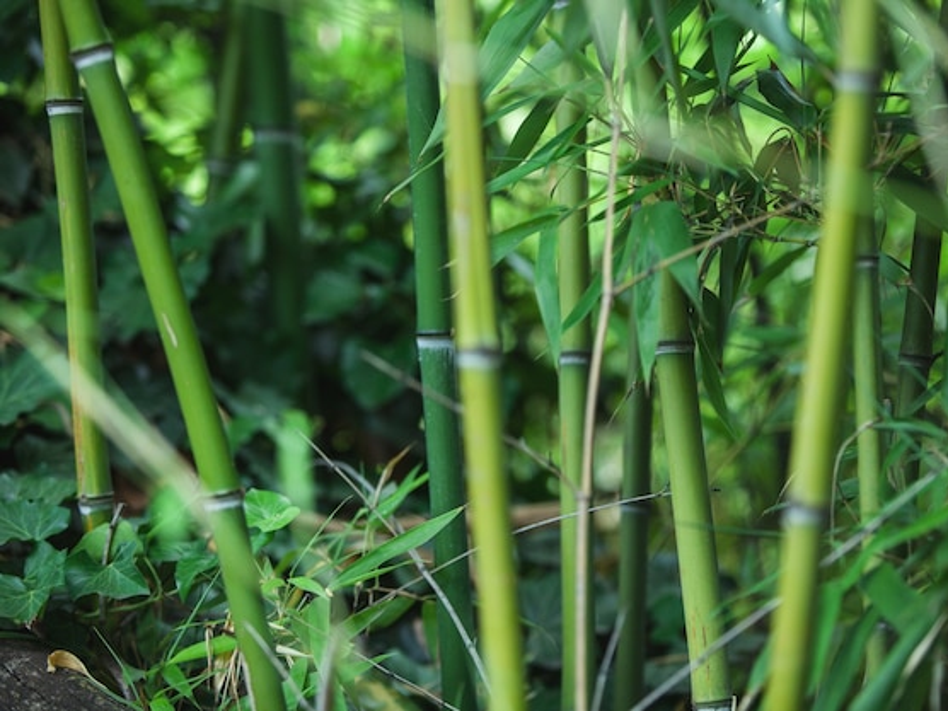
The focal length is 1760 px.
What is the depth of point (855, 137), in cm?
111.1
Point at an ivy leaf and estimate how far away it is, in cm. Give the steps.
Location: (106, 575)
Endpoints: (67, 575), (142, 575)
Size in the image = 142 - 67 = 75 px
Real size ≈ 6.6 cm
Distance from the camera = focal length * real size / size in the image = 1760 * 6.6 / 75 = 154.9 cm
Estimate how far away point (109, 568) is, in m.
1.553
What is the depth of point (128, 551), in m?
1.561
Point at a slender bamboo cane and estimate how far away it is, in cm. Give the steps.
Location: (867, 401)
Endpoints: (863, 220), (873, 674)
Size in the image = sqrt((873 - 863)^2 + (674 - 220)^2) = 454 px
Real size ≈ 36.8 cm
Distance from the camera = focal length * real size / size in the image = 1760 * 36.8 / 454 = 142.7 cm
